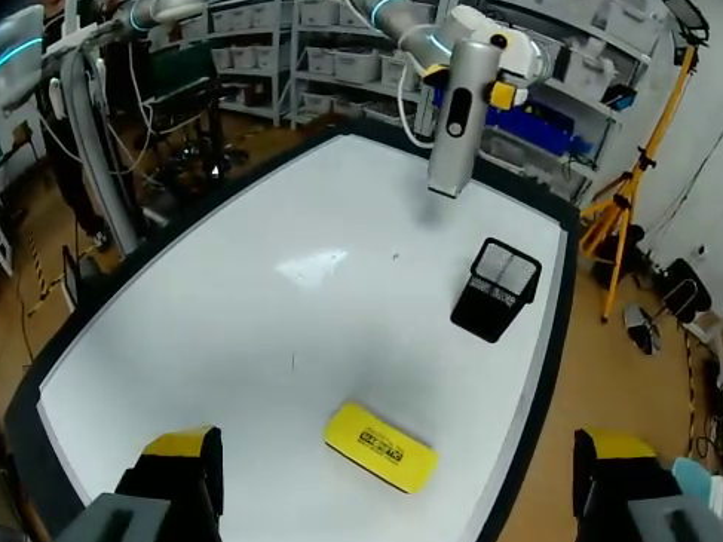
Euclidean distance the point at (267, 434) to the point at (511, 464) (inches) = 11
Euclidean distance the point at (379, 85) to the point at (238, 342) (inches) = 82
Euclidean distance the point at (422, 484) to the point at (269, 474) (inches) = 6
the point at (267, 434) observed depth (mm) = 286
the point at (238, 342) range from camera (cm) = 36
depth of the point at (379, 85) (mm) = 1910
